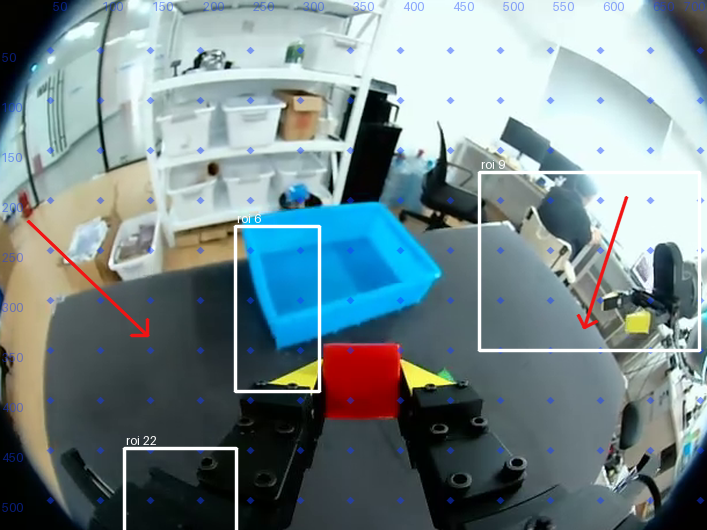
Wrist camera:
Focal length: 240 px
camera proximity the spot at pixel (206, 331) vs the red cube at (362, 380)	The red cube at (362, 380).
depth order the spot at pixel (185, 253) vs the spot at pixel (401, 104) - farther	The spot at pixel (401, 104).
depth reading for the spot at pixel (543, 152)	1910 millimeters.
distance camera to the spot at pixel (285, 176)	1311 millimeters.
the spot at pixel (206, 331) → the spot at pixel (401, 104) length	2130 millimeters.
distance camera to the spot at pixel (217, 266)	330 millimeters.
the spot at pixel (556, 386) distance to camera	286 millimeters.
